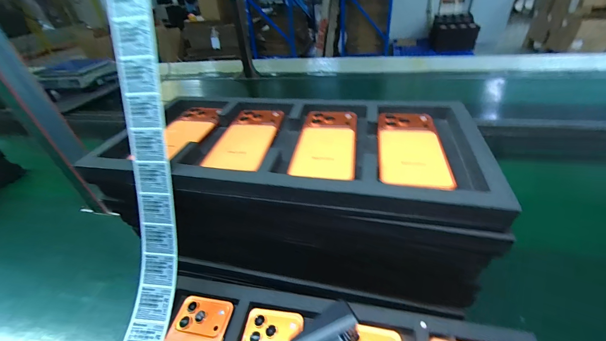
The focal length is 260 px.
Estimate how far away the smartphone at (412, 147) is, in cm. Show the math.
Opposite edges: (378, 177), (454, 178)
Actual size across the line of sight ≈ 9.6 cm
Apparent size = √((454 - 378)² + (178 - 177)²) = 76 px
Depth = focal length × actual size / apparent size = 260 × 9.6 / 76 = 32.8 cm
